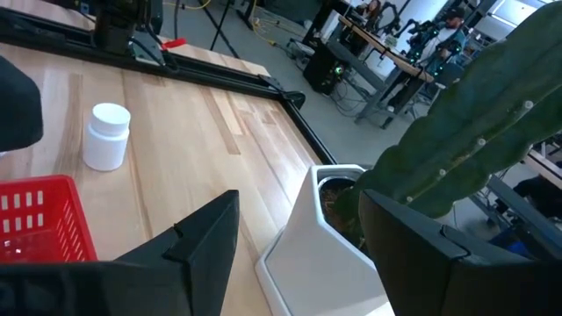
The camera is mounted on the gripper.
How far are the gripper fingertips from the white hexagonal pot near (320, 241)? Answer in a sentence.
The gap between the jaw tips and the white hexagonal pot near (320, 241) is about 5.3 inches.
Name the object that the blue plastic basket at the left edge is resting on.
The basket is red, and it's on the wooden table.
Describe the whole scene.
A wooden tabletop holds a red plastic basket, a small white lidded container and a green cactus in a white pot, with dark gripper fingers in the foreground. Black rails run along the table's edges. Behind it is a workspace with a grey floor, other tables, equipment and people.
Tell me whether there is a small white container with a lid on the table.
Yes, a small white lidded container stands on the table.
